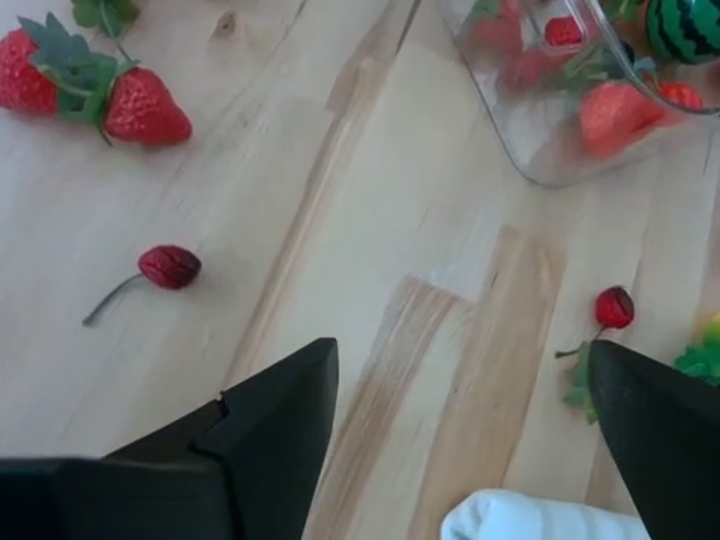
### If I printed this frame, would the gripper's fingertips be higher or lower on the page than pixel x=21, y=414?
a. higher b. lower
a.

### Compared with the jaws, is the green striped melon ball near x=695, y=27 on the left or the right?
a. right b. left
a.

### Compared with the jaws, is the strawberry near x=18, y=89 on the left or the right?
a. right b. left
b.

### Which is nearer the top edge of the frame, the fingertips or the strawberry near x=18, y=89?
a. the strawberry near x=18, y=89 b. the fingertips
a.

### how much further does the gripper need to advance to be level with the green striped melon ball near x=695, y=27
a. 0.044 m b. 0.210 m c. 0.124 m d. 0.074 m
b.

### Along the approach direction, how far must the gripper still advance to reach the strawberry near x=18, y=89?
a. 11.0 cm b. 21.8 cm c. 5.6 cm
a.

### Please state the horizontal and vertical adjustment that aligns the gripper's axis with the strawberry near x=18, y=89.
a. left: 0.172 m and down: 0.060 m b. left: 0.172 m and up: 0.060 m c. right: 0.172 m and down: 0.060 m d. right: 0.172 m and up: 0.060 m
b.

